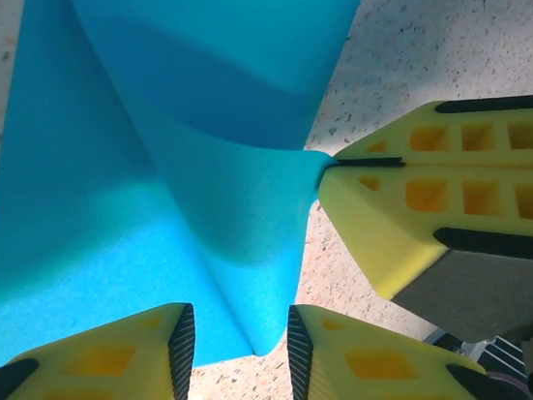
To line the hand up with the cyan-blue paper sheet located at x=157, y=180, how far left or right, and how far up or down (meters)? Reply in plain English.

You'd go 0.024m to the left and 0.024m up.

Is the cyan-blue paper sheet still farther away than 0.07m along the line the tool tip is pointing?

No.

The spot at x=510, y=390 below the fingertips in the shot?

Yes.

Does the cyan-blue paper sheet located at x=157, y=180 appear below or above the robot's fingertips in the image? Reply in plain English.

In the image, the cyan-blue paper sheet located at x=157, y=180 is above the robot's fingertips.

